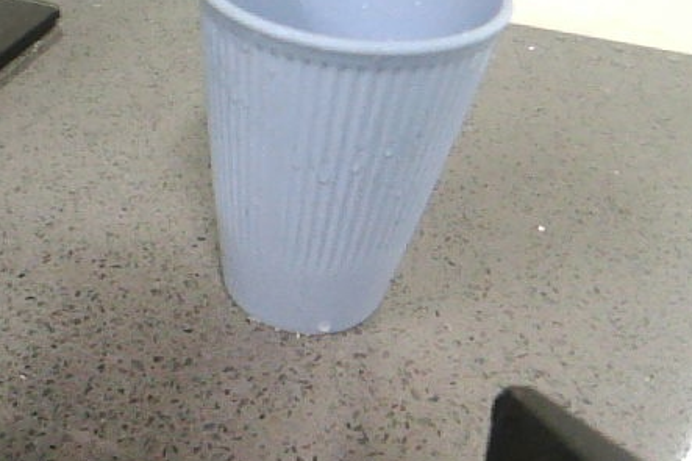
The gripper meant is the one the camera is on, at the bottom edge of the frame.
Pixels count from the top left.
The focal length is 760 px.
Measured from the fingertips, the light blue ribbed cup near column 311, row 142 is 8.7 cm away.
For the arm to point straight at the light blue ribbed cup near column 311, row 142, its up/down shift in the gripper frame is 2.9 cm up.
